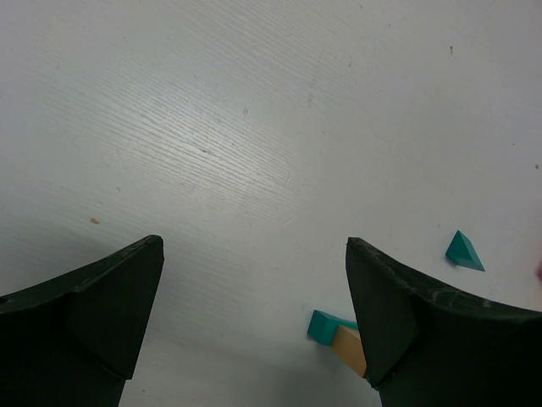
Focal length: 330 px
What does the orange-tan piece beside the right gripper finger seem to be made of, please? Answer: It looks like wood.
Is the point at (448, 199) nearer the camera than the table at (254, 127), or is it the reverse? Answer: The table at (254, 127).
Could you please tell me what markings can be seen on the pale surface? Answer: Faint fine lines and small dark specks.
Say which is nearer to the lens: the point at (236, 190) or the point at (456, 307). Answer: The point at (456, 307).
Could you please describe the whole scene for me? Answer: Two dark gripper fingers reach in from the lower corners over a pale, mostly empty surface. Near the right finger are a teal piece and an orange-tan piece touching each other, with a small teal pyramid-like piece farther to the right. A bit of something reddish is just visible at the right edge.
